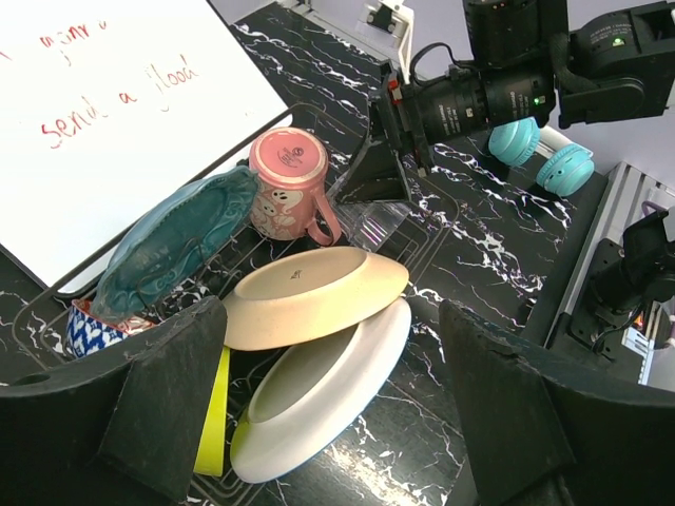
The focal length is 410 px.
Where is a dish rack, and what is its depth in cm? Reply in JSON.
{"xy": [411, 241], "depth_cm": 58.9}
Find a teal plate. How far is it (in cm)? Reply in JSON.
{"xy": [170, 242], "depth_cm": 40.5}
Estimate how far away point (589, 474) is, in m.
0.064
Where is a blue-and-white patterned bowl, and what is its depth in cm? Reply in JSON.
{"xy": [90, 334], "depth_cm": 33.8}
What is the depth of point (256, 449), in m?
0.304
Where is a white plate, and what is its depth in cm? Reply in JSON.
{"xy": [324, 380], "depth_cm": 30.0}
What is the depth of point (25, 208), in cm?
41.6
